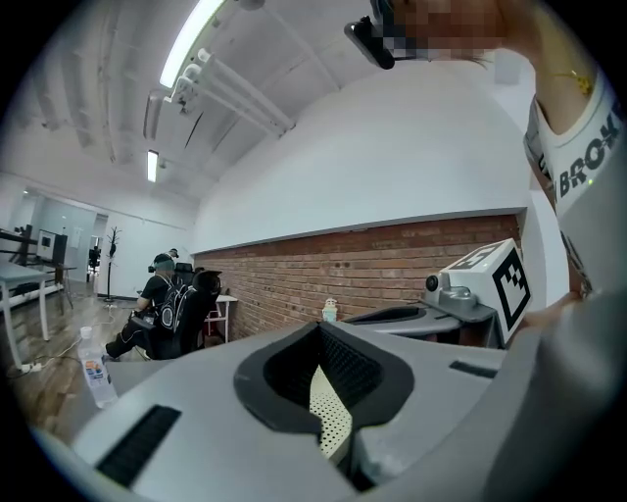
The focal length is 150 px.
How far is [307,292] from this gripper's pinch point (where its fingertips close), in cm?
107.8

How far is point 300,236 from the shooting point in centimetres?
119.4

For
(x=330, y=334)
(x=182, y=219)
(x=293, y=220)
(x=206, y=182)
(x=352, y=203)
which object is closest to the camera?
(x=330, y=334)

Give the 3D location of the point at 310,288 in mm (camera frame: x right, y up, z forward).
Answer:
(-38, -310, 1134)

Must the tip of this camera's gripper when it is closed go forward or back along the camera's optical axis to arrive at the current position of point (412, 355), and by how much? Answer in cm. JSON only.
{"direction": "back", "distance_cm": 6.1}

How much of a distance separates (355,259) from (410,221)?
419 millimetres

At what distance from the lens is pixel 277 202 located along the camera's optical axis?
53.43 inches

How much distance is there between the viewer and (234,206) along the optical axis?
1975mm

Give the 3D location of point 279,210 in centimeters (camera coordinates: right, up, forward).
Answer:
(-32.2, 35.6, 131.3)

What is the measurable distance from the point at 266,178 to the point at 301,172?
553 millimetres

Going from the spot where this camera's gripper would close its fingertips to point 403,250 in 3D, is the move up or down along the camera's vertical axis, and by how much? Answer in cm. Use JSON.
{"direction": "up", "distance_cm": 4.5}

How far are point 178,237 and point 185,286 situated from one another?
11.593 ft

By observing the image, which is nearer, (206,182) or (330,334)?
(330,334)

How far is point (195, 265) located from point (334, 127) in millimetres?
4431

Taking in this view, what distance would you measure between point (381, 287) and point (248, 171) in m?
2.287

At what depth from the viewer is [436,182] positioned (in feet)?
2.067

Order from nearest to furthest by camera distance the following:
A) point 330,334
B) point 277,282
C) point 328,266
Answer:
point 330,334 < point 328,266 < point 277,282

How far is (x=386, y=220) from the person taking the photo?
0.768 m

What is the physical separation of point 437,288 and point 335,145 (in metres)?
1.299

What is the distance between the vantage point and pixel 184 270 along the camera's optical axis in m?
2.277

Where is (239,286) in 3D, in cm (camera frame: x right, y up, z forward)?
(-97.4, -48.8, 176.6)

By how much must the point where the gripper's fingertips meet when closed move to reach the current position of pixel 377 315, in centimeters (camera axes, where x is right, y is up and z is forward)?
(5.6, -1.5, 2.9)

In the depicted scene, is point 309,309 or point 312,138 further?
point 312,138

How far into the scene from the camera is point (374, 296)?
852mm

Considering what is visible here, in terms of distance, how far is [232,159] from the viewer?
2.436 meters

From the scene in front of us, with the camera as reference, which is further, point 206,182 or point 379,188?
point 206,182

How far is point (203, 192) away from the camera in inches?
138.33
